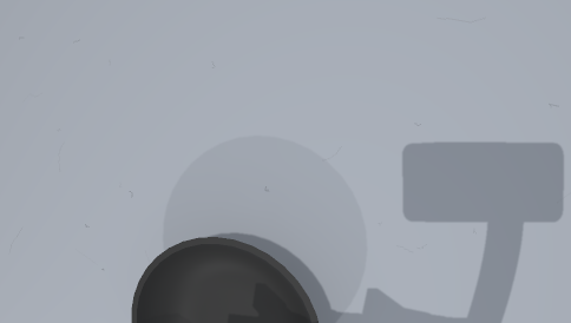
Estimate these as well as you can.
| larger camera distance the spot at x=2, y=124 or the spot at x=228, y=246 | spot at x=2, y=124 |
| larger camera distance the spot at x=391, y=209 or the spot at x=156, y=222 | spot at x=156, y=222 |
| estimated depth of the spot at x=131, y=224 (metres) | 0.24 |
